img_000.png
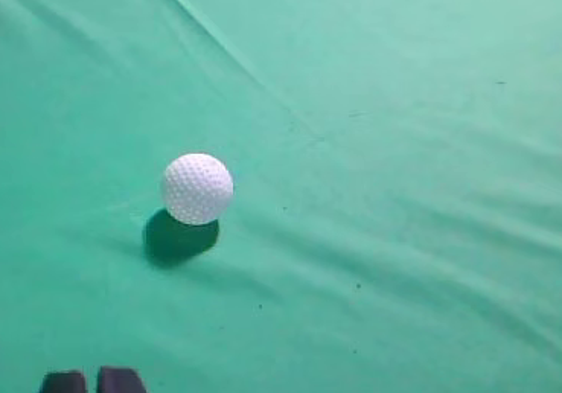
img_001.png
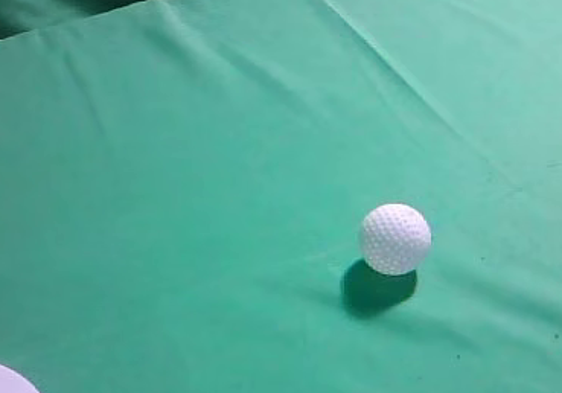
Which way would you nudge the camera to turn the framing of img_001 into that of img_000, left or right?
right
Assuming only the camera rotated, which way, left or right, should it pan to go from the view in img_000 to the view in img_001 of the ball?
left
